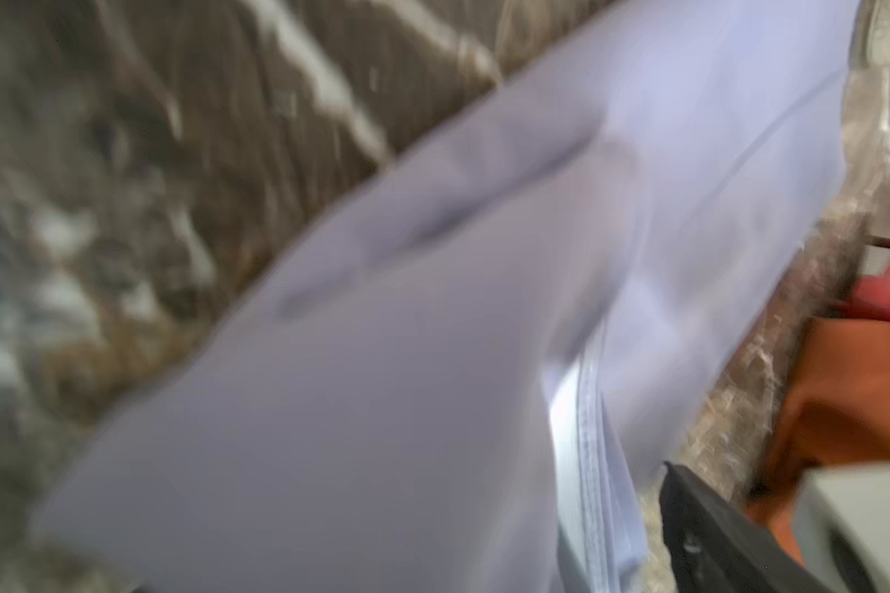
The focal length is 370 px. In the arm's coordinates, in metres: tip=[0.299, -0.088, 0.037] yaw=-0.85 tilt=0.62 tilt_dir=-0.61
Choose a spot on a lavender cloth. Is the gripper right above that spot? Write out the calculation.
Lavender cloth: pixel (706, 77)
Going straight down, the gripper lands at: (427, 421)
Gap right in the image: about 0.108 m
Gap up in the image: about 0.098 m
Image right, in the arm's axes = (cos(yaw), sin(yaw)) = (cos(-0.85), sin(-0.85)) = (0.660, -0.751)
Image up, in the arm's axes = (-sin(yaw), cos(yaw)) = (0.751, 0.660)
Move = gap right * image right + gap up * image up = 0.108 * (0.660, -0.751) + 0.098 * (0.751, 0.660) = (0.145, -0.016) m
Target = tip + move = (0.299, -0.088) + (0.145, -0.016) = (0.444, -0.104) m
Distance to move = sqrt(0.145^2 + (-0.016)^2) = 0.146 m
Lined up (within 0.02 m)? 0.146 >= 0.02, so no
